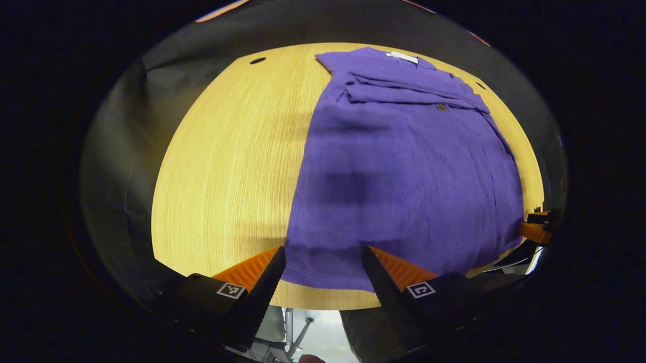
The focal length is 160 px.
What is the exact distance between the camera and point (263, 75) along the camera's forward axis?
295 mm

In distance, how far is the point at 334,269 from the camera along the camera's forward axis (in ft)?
0.468

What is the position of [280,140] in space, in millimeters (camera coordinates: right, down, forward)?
(-58, -68, 209)

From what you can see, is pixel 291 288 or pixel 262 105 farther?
pixel 262 105

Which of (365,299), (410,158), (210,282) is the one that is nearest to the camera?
(210,282)

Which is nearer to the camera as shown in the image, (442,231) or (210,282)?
(210,282)

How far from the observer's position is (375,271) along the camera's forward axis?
0.344ft

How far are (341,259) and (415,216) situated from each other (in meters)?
0.094

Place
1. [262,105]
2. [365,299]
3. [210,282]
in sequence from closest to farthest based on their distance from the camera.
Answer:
[210,282] < [365,299] < [262,105]

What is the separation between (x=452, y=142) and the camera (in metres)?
0.175

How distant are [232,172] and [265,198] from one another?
70 millimetres

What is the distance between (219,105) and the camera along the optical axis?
10.66 inches

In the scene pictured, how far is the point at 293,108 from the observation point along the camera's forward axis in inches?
9.07

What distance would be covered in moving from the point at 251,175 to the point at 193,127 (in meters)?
0.247

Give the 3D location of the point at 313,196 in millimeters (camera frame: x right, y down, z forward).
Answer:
(-10, 15, 173)

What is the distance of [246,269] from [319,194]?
0.366 ft

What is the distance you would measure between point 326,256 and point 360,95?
25.1 centimetres

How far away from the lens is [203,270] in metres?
0.151

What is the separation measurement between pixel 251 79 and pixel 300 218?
39.7cm

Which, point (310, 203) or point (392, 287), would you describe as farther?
point (310, 203)

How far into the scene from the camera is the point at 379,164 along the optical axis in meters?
0.177

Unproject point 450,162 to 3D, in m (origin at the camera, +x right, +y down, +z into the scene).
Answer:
(0.171, -0.034, 0.164)

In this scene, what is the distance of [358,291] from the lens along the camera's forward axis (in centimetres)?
13.6
